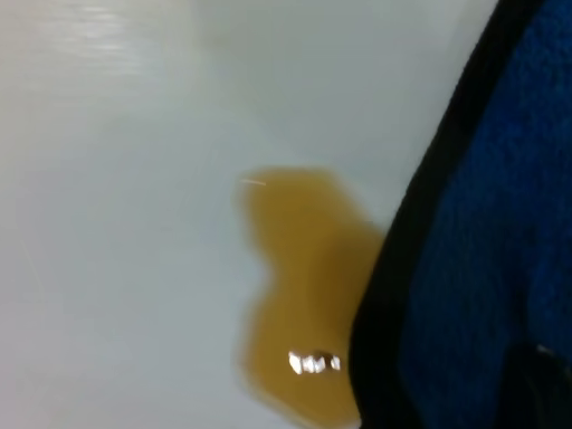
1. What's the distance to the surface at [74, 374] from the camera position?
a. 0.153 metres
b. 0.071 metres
a
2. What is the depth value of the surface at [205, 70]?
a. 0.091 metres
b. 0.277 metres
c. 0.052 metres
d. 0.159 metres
d
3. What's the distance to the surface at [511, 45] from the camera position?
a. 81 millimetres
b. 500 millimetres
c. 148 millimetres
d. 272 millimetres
c
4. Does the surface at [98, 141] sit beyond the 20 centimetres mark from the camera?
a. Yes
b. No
b
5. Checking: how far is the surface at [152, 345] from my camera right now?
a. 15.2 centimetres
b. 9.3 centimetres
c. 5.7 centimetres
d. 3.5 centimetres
a
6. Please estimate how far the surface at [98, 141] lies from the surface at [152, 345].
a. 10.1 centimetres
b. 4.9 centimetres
b
